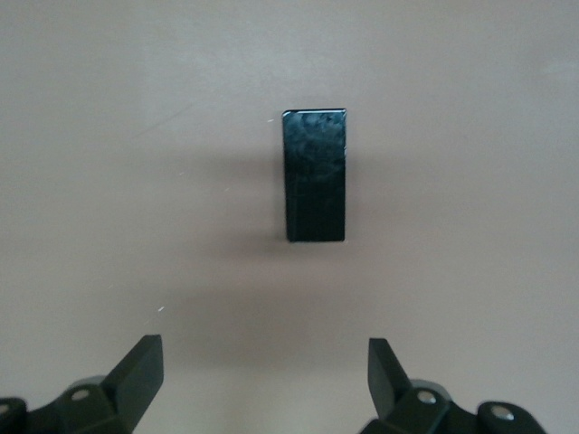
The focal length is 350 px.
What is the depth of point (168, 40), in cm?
36.3
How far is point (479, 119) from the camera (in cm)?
40.3
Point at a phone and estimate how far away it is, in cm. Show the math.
Pixel: (315, 174)
Endpoints: (314, 109), (314, 241)
Size in pixels = 241 - 109 = 132 px
Real size: about 15.4 cm
Distance from the camera = focal length * real size / size in pixels = 350 * 15.4 / 132 = 40.8 cm
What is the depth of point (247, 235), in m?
0.430
